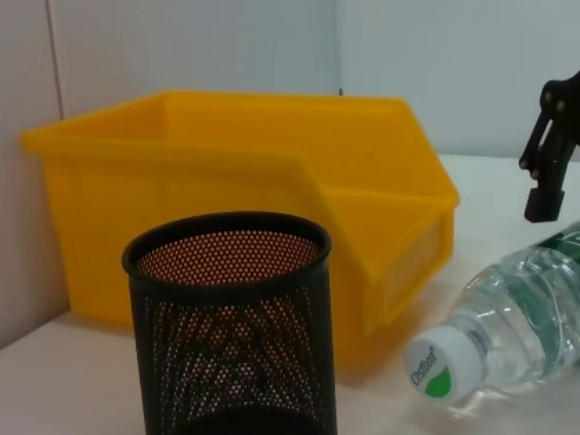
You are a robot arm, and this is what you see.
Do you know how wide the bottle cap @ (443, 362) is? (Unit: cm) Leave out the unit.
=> 3.3
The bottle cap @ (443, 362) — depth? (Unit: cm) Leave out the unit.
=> 36.6
